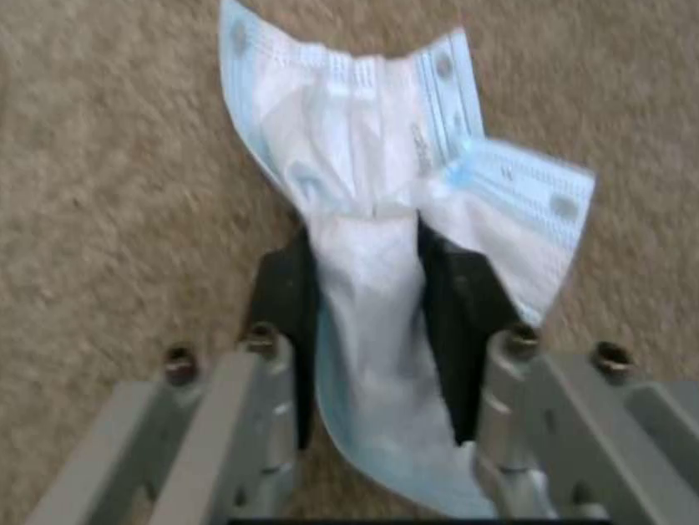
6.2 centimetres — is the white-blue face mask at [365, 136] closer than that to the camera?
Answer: No
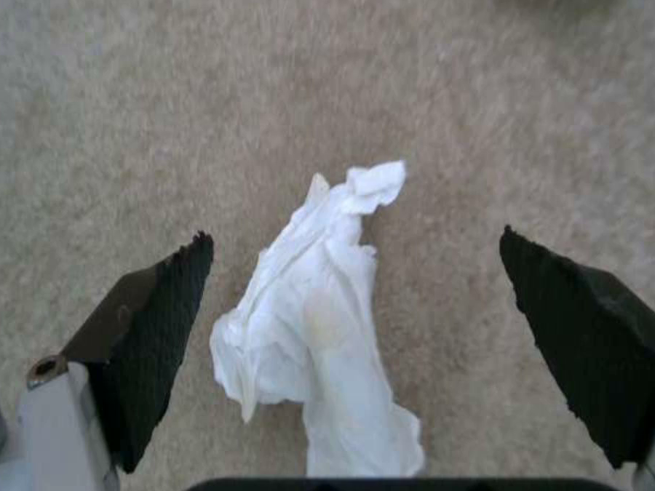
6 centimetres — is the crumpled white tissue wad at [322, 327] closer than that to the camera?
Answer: No
